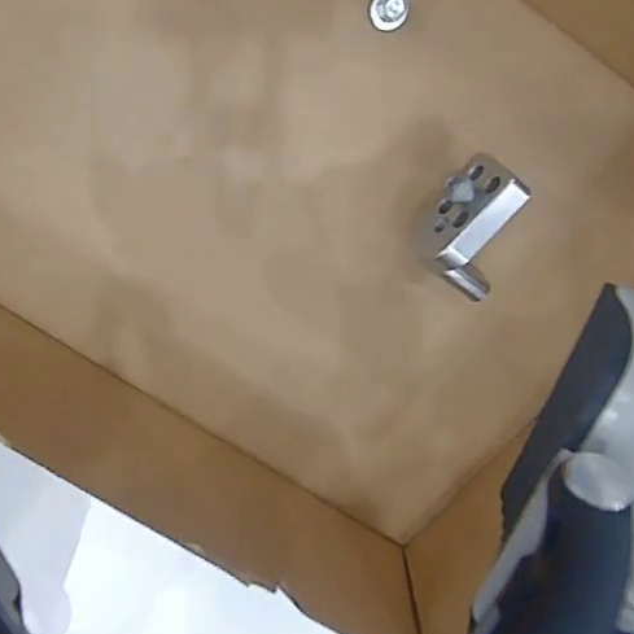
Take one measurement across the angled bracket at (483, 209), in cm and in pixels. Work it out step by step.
Actual span ≈ 4.0 cm
Edge pixels: (442, 275), (508, 170)
Span in the image = √((508 − 442)² + (275 − 170)²) = 124 px
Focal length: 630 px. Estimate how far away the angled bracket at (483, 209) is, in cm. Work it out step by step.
Distance = focal length × actual span / span in the image = 630 × 4.0 / 124 = 20.3 cm
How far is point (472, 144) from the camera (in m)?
0.220
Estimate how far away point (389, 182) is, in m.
0.226
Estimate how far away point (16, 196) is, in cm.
23.6
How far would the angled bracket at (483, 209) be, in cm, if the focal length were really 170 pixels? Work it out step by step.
Distance = focal length × actual span / span in the image = 170 × 4.0 / 124 = 5.5 cm
